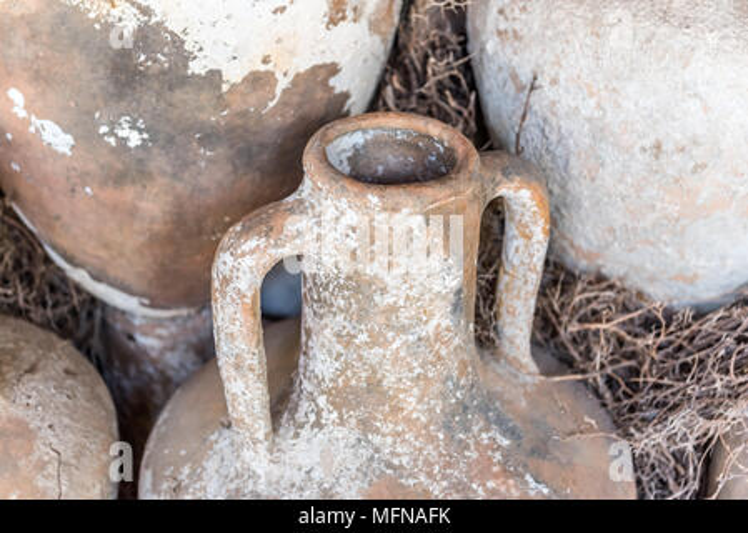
* **estimated depth of the dark opening of jar:** 88.2cm
* **the curved handle at (244, 310) / the dark opening of jar at (390, 157) distance:** 14.0cm
* **the curved handle at (244, 310) depth:** 85.0cm
* **viewer distance to pixel (257, 74):** 88.4cm
* **pixel (695, 408) distance from lens:** 97.4cm
